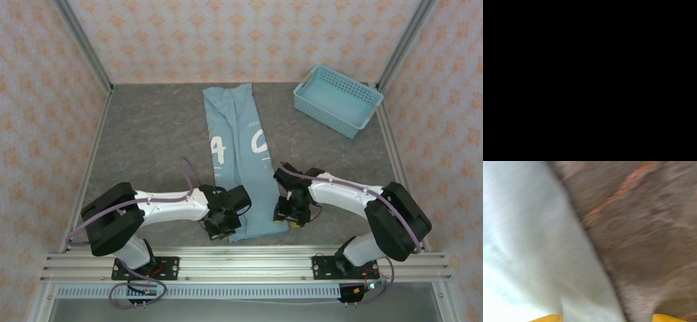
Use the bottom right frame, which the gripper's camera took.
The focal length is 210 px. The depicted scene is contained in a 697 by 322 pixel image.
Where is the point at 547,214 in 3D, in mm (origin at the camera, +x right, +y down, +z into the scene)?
(-15, -10, 73)

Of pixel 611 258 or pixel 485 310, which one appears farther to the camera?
pixel 485 310

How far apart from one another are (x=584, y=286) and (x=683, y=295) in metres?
0.040

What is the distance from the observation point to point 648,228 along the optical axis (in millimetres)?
67

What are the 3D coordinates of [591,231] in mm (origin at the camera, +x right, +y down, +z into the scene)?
(1, -3, 73)

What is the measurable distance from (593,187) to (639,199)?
1.4 cm

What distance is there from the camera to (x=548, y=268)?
0.285 feet

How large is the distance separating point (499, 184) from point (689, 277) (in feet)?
0.244

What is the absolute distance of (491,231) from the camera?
0.274 feet

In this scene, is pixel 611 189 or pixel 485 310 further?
pixel 485 310

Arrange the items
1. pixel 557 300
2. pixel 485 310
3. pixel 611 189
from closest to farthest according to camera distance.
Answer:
1. pixel 611 189
2. pixel 557 300
3. pixel 485 310

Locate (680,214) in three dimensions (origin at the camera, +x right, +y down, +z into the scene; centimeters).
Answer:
(2.8, -0.8, 6.1)

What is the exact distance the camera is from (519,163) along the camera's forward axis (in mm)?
65

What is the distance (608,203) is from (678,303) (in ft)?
0.170

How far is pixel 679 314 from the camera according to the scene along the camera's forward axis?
0.281 feet

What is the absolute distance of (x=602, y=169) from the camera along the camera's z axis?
2.35 inches

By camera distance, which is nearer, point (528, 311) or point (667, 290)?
point (667, 290)

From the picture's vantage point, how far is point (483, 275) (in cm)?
10.1

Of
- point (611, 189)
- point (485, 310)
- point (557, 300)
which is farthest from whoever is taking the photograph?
point (485, 310)

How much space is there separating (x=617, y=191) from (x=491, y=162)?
41 mm

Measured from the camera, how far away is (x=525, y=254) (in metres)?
0.085

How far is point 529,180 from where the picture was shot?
0.222 ft
